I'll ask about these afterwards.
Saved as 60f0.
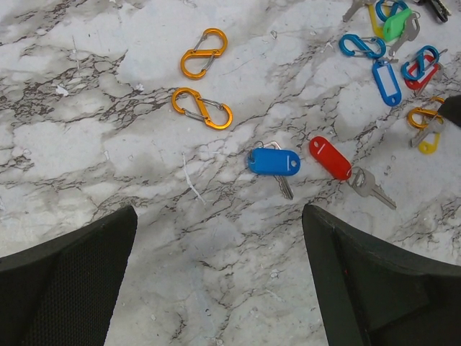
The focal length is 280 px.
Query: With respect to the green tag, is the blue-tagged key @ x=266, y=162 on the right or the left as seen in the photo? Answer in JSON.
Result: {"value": "left"}
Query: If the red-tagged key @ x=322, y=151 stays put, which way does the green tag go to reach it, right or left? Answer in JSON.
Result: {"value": "left"}
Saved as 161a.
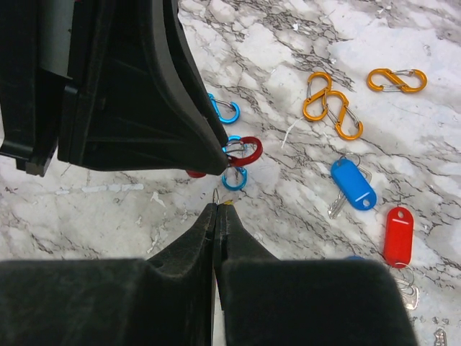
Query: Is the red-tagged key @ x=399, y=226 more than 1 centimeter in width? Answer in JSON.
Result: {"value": true}
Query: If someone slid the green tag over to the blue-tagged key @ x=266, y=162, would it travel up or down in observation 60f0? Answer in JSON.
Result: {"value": "down"}
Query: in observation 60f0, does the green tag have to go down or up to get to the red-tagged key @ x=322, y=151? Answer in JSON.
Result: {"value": "down"}
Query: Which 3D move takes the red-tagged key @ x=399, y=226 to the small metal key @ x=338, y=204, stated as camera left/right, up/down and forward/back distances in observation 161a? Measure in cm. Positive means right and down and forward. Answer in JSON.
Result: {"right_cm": -4.4, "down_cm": -1.6, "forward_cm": 1.3}
